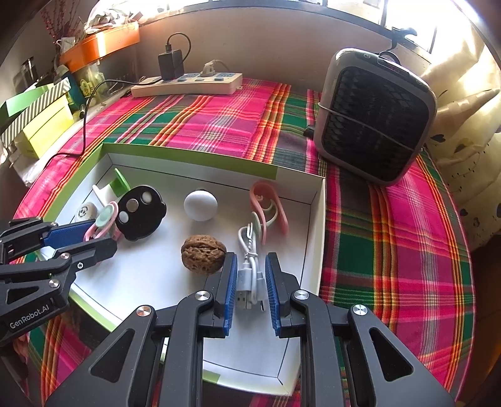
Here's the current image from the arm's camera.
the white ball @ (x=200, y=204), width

26 mm

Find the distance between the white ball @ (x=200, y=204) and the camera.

136 mm

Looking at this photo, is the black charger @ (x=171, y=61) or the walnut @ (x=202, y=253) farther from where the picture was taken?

the black charger

